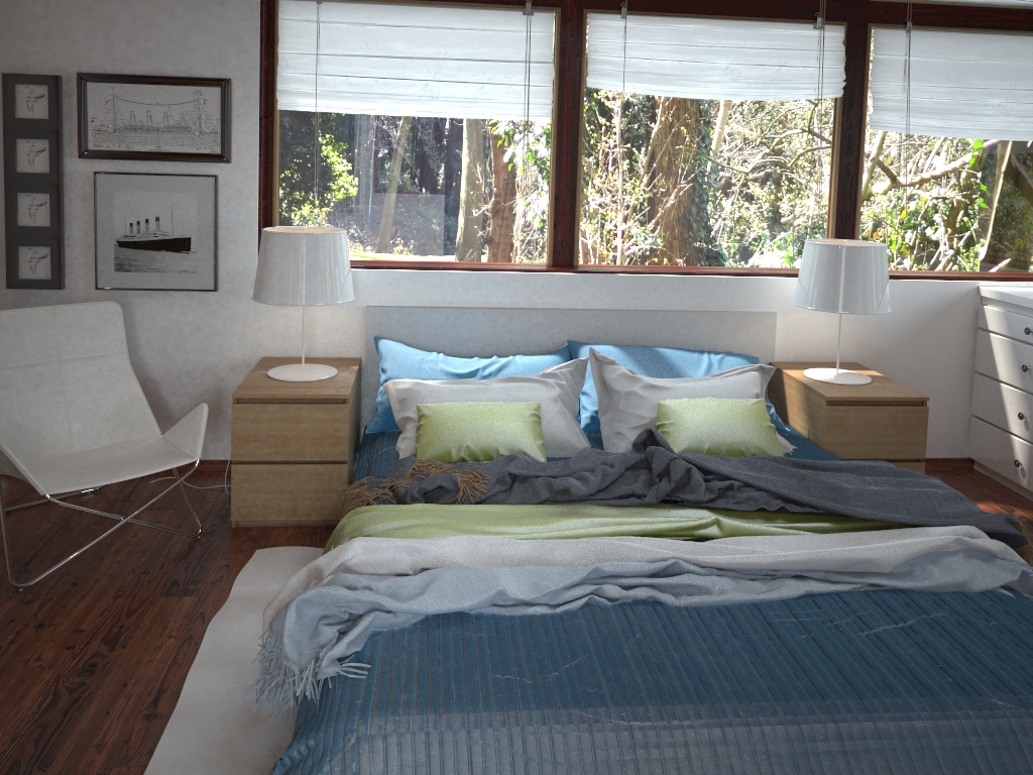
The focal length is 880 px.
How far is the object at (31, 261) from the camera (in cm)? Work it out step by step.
Endpoints: (5, 261), (63, 261)
Real size ≈ 24.4 cm
Size in the image = 63 − 5 = 58 px
Distance = focal length × real size ÷ size in the image = 880 × 24.4 ÷ 58 = 370.2 cm
